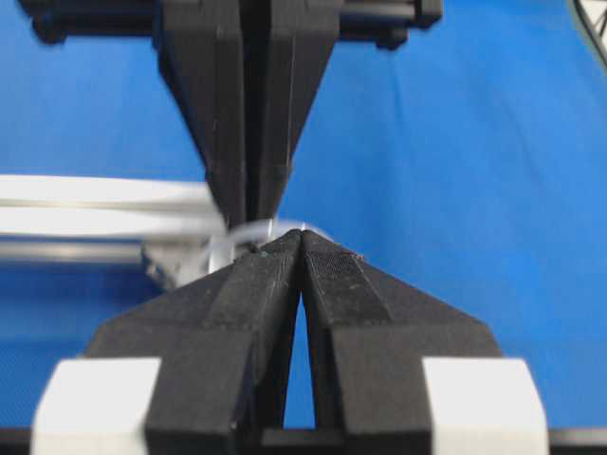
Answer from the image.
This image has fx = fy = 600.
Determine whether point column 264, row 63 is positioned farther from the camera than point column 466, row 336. Yep
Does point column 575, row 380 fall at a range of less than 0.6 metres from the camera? Yep
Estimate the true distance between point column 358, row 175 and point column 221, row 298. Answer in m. 0.247 metres
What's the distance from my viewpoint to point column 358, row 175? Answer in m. 0.332 metres
